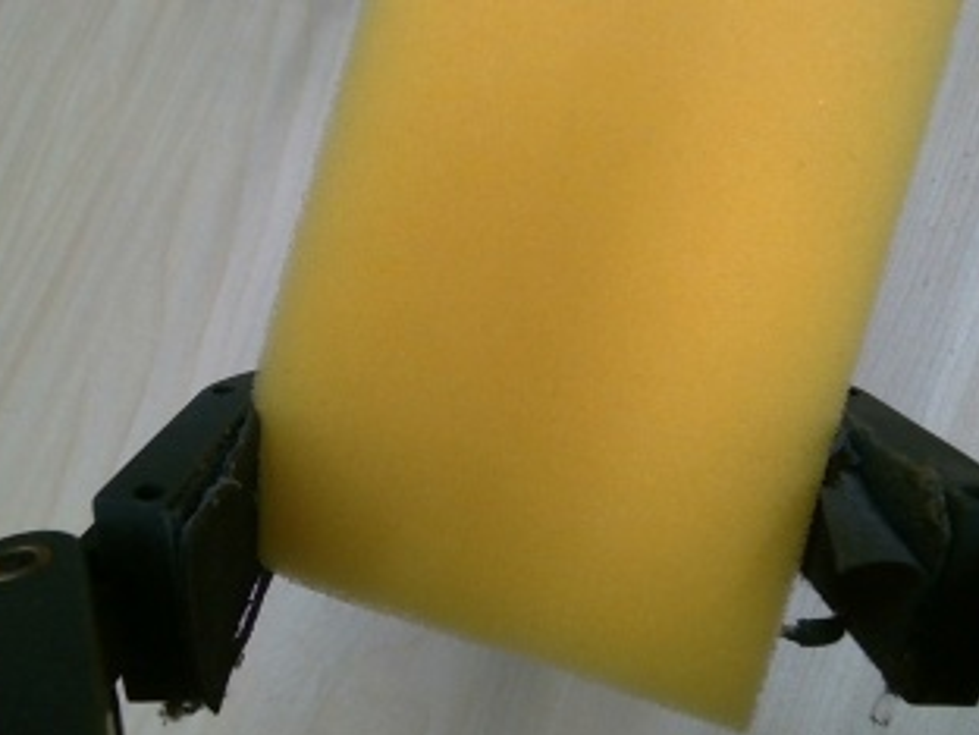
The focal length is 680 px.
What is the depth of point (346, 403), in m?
0.075
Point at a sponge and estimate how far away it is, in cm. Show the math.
Position in the image: (594, 234)
Endpoints: (308, 208), (850, 365)
Size in the image = sqrt((850 - 308)^2 + (365 - 208)^2) = 564 px
Actual size ≈ 6.3 cm
Distance from the camera = focal length * actual size / size in the image = 680 * 6.3 / 564 = 7.6 cm
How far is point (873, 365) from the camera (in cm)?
18.4
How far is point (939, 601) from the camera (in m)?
0.066
